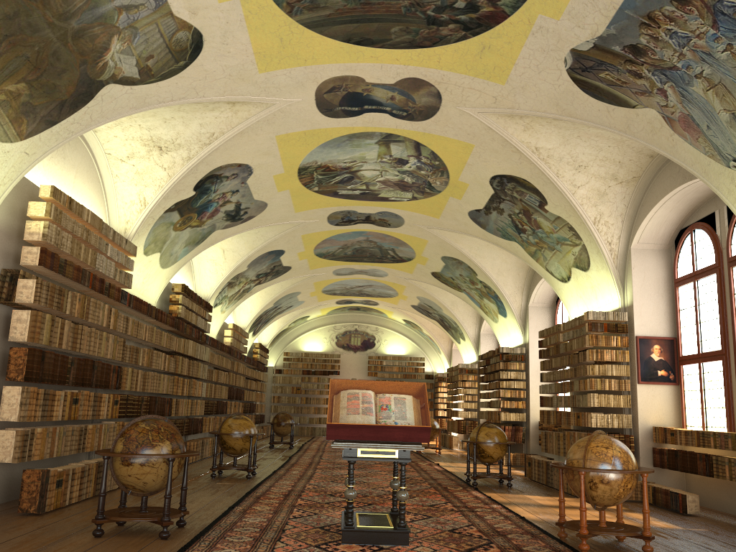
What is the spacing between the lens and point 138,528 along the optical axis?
8.18 metres

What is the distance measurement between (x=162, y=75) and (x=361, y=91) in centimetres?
374

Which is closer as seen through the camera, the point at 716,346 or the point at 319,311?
the point at 716,346

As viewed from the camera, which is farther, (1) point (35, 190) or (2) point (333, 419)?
(1) point (35, 190)

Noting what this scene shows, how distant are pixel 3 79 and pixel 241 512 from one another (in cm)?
671

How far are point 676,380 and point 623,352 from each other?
1214 mm

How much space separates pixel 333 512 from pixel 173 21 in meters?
7.57

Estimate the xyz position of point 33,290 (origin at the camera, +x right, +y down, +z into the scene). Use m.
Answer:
(-4.91, 0.02, 9.35)

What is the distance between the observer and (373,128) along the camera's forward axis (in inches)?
534

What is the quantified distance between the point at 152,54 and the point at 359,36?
3208 millimetres

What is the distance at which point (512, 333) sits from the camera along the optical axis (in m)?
22.8

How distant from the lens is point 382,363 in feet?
125

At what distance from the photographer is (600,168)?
1295 centimetres

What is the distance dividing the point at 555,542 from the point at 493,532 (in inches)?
35.2

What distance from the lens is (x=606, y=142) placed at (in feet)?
40.1

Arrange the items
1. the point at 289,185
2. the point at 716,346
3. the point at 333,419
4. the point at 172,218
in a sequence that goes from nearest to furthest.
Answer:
1. the point at 333,419
2. the point at 716,346
3. the point at 172,218
4. the point at 289,185

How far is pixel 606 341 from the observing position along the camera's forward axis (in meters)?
13.4

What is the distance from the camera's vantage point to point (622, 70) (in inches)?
368

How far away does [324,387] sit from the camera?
123ft

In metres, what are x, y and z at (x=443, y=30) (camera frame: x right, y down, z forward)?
(1.17, -4.02, 9.93)

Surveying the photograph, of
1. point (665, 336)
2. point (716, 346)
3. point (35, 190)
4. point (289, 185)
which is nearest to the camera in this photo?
point (35, 190)

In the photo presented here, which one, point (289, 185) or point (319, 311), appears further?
point (319, 311)

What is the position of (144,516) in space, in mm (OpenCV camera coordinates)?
(-2709, 2755, 7711)
